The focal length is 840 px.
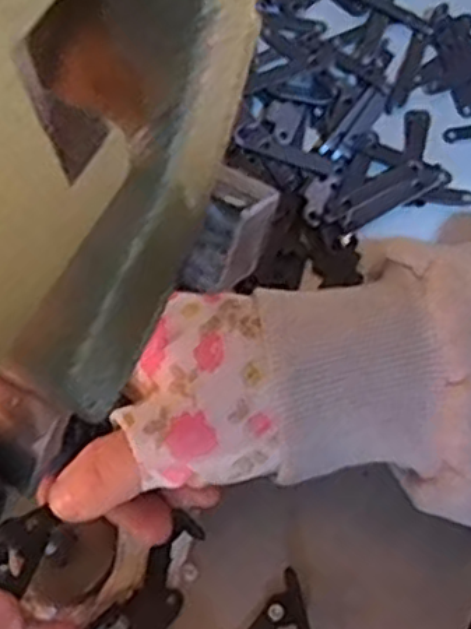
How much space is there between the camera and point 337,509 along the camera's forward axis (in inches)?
13.23

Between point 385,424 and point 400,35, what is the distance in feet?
0.802

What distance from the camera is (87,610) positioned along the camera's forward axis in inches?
12.76

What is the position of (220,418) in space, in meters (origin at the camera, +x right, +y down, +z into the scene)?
(-0.004, 0.031, 0.252)

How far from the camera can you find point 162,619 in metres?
0.322

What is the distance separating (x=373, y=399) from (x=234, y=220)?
114mm

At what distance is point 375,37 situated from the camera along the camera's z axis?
1.391 ft

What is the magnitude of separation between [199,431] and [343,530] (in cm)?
11.1

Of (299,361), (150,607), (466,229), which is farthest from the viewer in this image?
(466,229)

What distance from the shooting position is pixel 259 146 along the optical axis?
1.294ft

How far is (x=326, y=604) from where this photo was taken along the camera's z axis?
0.325 meters

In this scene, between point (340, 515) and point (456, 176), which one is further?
point (456, 176)

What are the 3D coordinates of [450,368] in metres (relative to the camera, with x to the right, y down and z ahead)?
(0.065, 0.016, 0.249)

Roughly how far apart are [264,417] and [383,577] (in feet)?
0.380

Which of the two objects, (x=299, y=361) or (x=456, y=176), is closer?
(x=299, y=361)

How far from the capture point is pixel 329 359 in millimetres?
255

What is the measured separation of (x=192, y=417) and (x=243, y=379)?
1.9 cm

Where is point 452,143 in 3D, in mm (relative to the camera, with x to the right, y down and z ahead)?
(105, -83, 402)

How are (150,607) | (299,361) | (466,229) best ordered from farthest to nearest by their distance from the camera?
(466,229)
(150,607)
(299,361)

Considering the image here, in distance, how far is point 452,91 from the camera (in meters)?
0.411

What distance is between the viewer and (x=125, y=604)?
31.9 cm

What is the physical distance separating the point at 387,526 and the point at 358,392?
0.333 feet
